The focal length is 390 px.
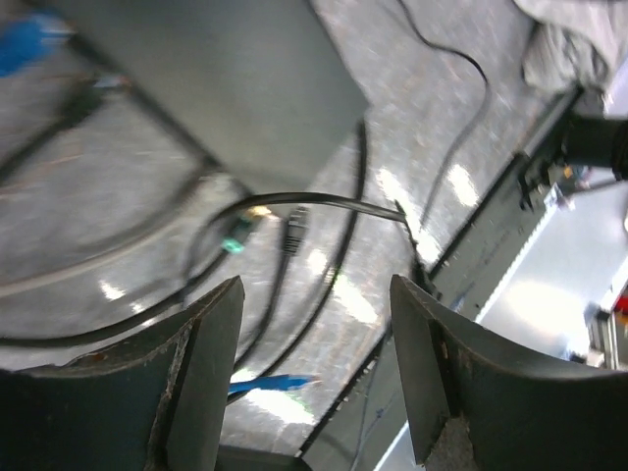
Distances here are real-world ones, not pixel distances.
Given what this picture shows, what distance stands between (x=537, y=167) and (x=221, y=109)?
401 millimetres

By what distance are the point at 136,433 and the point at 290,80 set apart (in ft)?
0.65

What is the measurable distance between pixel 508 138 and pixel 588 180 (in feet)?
0.72

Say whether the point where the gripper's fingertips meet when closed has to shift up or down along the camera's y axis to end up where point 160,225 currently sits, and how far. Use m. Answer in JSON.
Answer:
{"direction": "up", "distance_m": 0.025}

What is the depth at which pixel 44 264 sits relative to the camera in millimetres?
192

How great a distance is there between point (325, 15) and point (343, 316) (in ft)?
0.76

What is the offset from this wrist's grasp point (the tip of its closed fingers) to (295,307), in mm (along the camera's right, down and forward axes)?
(-17, 36, 150)

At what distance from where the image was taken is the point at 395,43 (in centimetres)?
29.1

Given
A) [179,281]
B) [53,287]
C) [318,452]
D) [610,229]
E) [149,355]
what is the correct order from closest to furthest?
[149,355], [53,287], [179,281], [318,452], [610,229]

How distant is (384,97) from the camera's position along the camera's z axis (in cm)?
29.8

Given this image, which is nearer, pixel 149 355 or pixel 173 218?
pixel 149 355

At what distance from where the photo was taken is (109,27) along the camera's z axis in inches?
6.58

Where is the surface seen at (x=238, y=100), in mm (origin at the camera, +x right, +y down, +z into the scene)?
(-43, -73, 205)

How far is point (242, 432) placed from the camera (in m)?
0.30

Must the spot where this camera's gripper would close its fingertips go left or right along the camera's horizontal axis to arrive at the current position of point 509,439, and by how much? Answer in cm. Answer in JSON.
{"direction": "right", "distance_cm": 3.2}

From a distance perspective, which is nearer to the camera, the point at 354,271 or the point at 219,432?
the point at 219,432

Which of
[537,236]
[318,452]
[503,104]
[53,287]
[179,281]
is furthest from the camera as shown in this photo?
[537,236]

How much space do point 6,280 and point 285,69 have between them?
0.18m

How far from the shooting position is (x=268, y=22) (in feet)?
0.68

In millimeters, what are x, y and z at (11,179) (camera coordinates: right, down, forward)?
(-142, -27, 176)

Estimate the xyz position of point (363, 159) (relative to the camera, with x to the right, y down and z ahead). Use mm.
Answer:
(34, -60, 300)

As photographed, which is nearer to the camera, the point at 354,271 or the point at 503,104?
the point at 354,271

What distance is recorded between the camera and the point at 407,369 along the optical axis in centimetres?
12.4

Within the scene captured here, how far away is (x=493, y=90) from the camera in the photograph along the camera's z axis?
38.0 centimetres

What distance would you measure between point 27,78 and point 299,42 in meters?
0.14

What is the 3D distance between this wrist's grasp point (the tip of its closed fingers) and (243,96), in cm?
11.7

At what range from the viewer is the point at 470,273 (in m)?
0.44
